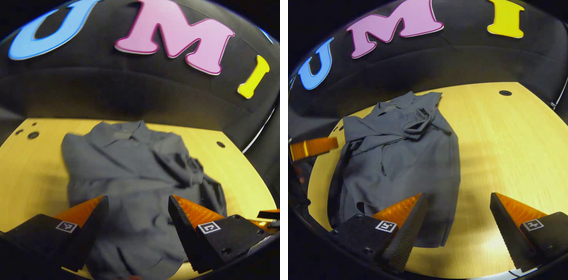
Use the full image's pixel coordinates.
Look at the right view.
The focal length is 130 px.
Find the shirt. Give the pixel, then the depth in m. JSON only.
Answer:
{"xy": [402, 159], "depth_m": 0.292}

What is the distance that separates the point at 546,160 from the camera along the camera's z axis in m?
0.18

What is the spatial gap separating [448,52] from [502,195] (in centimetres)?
51.8

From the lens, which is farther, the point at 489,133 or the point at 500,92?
the point at 500,92

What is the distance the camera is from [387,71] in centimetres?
43.4

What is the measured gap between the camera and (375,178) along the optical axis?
0.27 metres

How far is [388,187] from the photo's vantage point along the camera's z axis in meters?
0.24

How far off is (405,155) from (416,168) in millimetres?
61

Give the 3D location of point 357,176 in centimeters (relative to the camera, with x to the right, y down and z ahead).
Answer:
(-18.7, 10.1, 27.3)

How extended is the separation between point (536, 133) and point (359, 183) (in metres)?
0.47

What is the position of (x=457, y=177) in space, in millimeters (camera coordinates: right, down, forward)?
(56, 84, 231)

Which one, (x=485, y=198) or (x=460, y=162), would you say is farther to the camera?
(x=460, y=162)

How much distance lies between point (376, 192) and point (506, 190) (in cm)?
26.7

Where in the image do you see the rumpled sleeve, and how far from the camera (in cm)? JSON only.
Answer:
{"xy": [417, 124], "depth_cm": 31.4}

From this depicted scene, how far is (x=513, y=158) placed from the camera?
0.713 feet

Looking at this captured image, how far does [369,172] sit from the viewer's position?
0.949ft

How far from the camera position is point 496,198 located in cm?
10.8

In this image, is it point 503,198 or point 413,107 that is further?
point 413,107

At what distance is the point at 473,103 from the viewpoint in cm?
40.2
